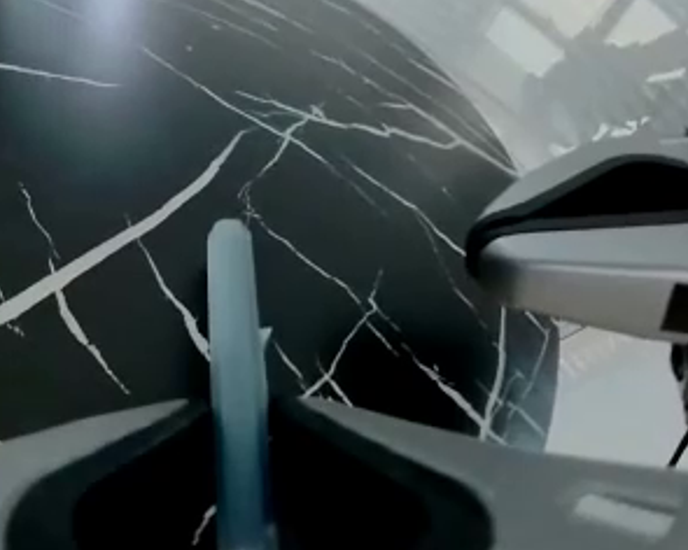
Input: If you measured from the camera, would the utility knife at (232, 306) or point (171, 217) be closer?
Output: It looks like the utility knife at (232, 306) is nearer.
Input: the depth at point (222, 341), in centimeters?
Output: Depth: 10.3 centimeters.
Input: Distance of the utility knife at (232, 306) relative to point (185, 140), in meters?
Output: It comes to 0.100 meters.
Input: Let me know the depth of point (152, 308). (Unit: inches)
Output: It's about 4.3 inches away.
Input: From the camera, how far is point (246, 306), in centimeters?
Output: Depth: 10.9 centimeters.
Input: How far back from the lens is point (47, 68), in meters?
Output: Its depth is about 0.128 meters.
